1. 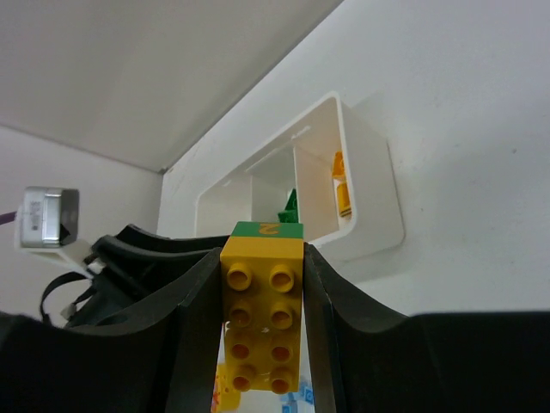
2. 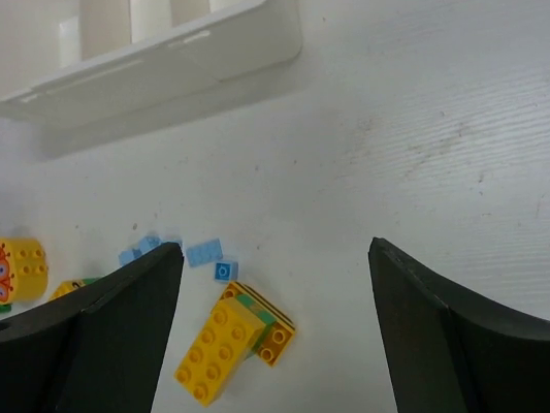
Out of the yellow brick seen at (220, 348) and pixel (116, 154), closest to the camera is the yellow brick seen at (220, 348).
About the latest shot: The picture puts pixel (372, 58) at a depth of 0.304m.
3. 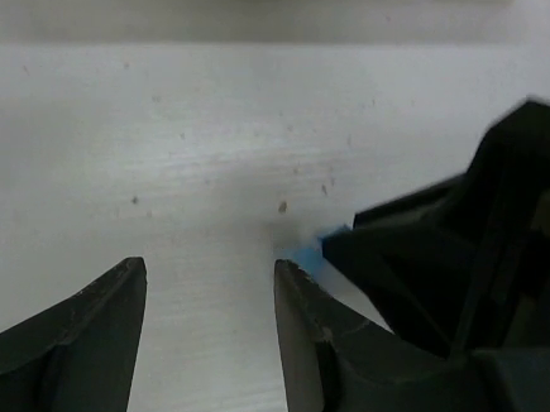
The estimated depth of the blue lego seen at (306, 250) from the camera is 0.230m.
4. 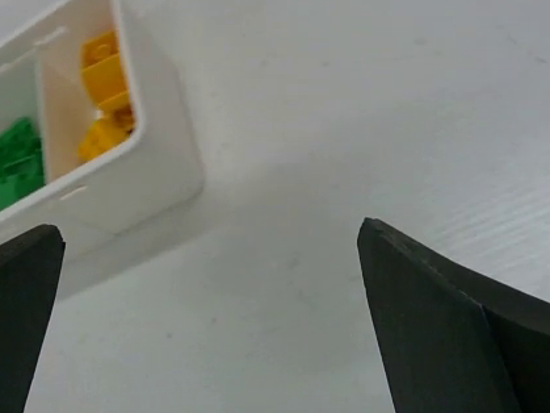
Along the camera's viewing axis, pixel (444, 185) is 0.290m out.
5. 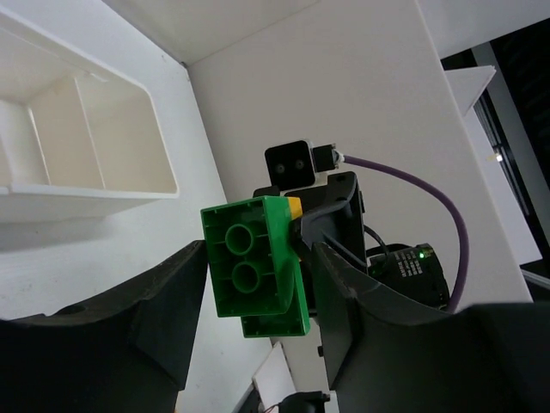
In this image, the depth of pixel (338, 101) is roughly 0.765m.
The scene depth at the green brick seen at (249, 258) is 0.143m.
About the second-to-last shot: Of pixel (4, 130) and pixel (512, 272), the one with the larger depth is pixel (4, 130).
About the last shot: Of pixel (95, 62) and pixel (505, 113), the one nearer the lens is pixel (95, 62).
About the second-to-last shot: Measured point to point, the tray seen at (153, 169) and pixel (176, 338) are 0.105m apart.
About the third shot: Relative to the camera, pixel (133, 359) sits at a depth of 0.128m.
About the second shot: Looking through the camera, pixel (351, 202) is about 0.302m away.
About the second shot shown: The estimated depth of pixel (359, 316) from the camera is 0.292m.
